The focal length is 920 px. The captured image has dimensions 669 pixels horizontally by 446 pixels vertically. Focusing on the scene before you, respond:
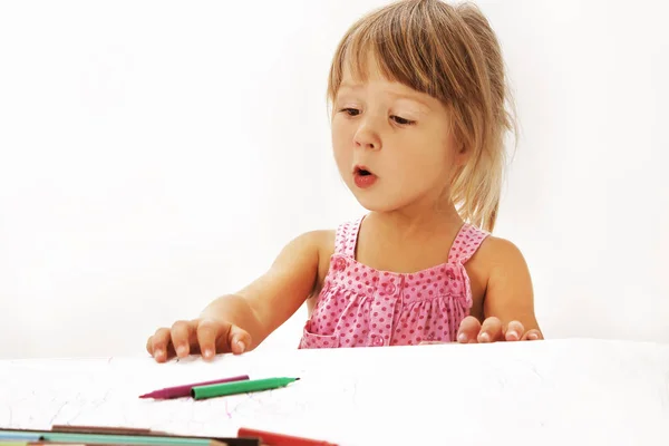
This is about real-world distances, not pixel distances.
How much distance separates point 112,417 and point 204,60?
3.08ft

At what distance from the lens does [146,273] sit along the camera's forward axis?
140 centimetres

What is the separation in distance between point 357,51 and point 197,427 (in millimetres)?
514

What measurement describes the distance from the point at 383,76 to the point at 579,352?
35cm

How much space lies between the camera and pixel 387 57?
896 mm

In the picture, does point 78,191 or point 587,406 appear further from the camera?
point 78,191

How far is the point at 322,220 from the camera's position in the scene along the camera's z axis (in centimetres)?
141

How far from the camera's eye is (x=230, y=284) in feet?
4.60

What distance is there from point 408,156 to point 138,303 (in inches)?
26.1

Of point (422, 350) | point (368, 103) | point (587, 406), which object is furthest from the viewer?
point (368, 103)

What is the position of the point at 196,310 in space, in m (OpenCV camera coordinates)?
(-0.21, 0.13, 1.40)

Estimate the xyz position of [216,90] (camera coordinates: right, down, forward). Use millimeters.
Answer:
(-180, -202, 1401)

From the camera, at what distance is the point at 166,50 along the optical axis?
54.4 inches

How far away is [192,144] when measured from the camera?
1.39m

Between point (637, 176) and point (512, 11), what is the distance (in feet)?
1.03

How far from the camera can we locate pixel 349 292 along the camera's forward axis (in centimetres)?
96

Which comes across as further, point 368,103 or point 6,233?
point 6,233

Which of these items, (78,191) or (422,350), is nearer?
(422,350)

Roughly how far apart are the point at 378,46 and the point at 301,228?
55cm

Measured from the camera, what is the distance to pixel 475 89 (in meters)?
0.93

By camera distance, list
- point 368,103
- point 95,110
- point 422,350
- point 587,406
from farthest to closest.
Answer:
point 95,110 → point 368,103 → point 422,350 → point 587,406

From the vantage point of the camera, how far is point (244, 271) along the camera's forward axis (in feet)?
4.60

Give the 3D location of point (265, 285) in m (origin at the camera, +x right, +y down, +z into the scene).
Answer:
(-0.07, 0.07, 0.98)
